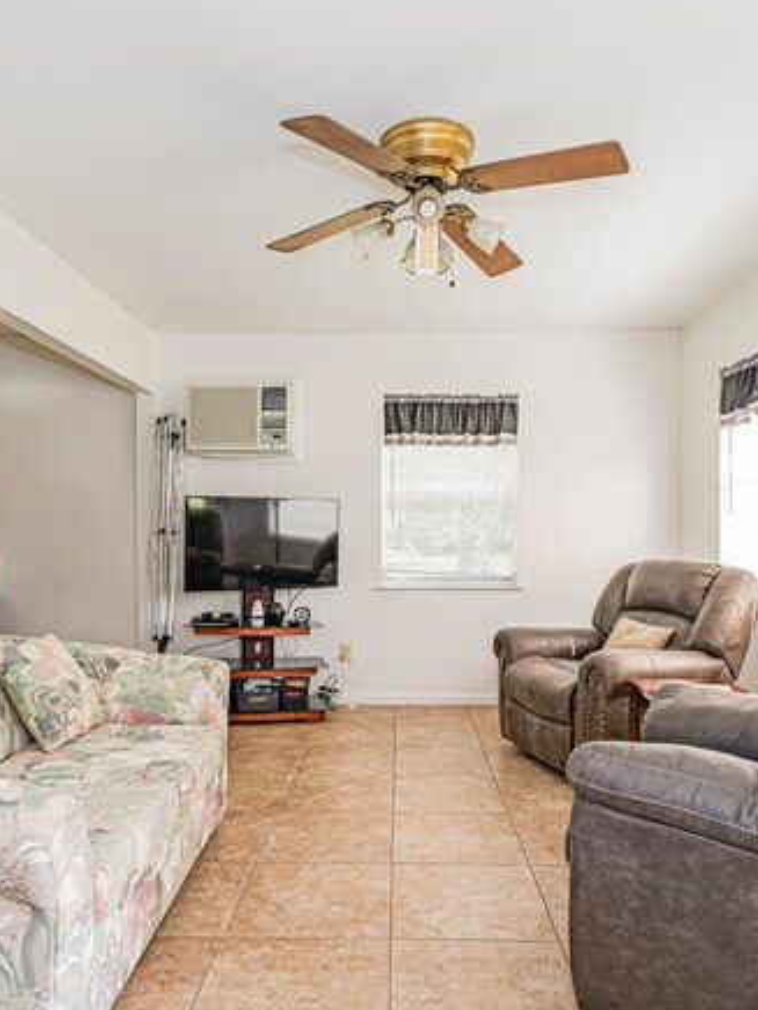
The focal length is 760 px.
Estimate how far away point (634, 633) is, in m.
3.81
